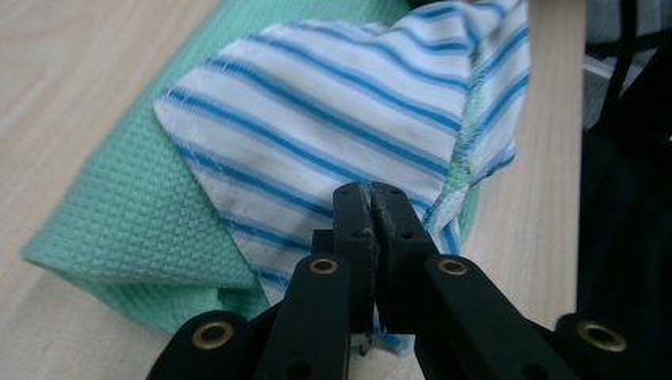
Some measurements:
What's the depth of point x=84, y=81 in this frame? 13.8 centimetres
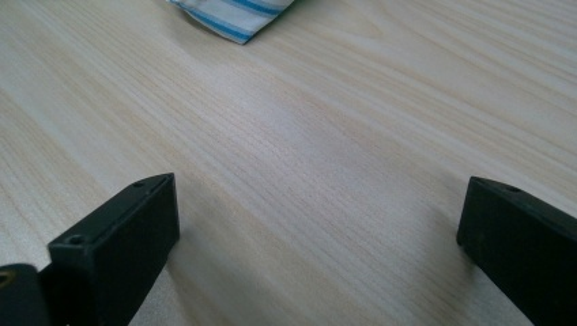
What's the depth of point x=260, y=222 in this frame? 10.1 centimetres
